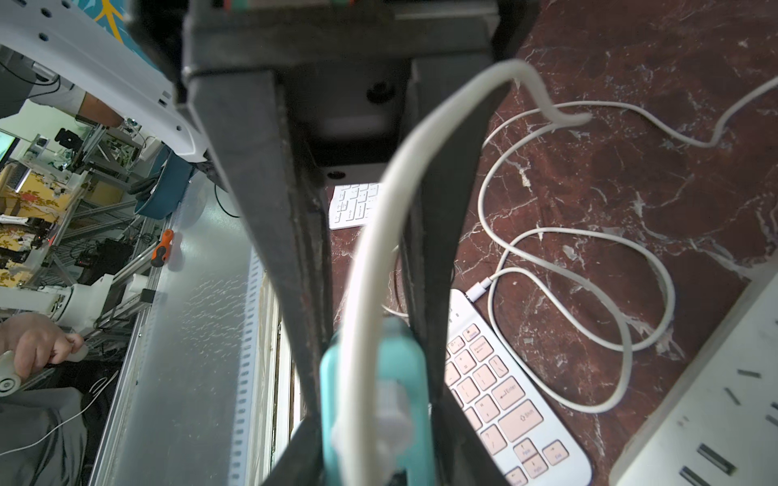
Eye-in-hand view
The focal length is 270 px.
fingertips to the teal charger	0.004 m right, then 0.034 m up, then 0.015 m back
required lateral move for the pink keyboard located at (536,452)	Right
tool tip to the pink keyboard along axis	0.046 m
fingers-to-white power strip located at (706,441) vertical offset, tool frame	0.061 m down
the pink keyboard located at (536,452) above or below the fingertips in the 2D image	Below
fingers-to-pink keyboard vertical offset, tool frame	0.120 m down
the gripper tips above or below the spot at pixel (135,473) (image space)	Above
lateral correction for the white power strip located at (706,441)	Right
